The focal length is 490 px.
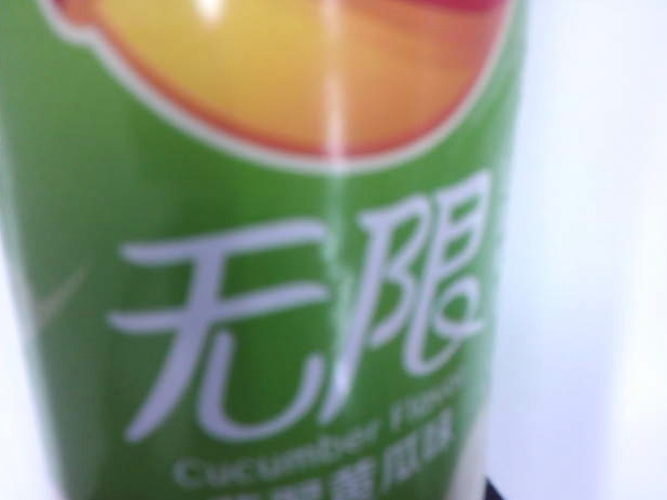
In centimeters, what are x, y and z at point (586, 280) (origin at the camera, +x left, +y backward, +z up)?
(-5.4, -10.4, -0.7)

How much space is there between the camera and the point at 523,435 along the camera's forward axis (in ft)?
0.38

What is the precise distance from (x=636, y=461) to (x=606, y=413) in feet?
0.05

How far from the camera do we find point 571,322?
107mm

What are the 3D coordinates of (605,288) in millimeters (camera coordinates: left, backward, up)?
(-58, -104, -8)

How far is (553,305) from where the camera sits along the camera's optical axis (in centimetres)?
10.6

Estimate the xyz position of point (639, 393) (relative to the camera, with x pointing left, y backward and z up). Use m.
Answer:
(-0.069, -0.110, -0.033)

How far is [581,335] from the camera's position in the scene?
10.7 cm

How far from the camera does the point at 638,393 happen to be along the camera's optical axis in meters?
0.11

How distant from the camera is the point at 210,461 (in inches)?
1.96

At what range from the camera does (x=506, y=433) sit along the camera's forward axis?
0.378 feet

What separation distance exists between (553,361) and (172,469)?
8.8cm

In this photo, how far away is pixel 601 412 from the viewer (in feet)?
0.37

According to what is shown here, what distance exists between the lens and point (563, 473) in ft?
0.38
